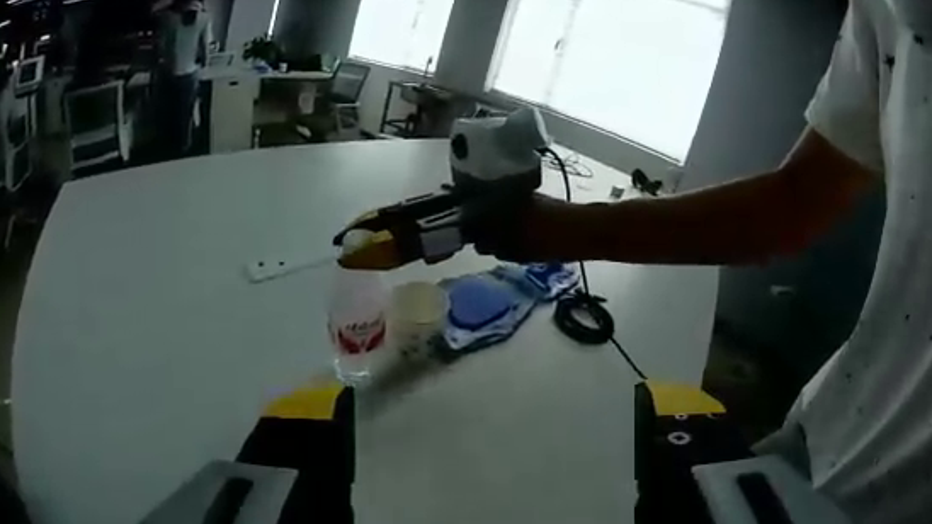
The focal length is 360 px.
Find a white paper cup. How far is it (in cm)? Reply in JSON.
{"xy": [419, 303], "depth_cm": 38.1}
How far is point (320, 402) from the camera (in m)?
0.087
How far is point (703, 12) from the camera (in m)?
1.803
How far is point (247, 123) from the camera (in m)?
2.453
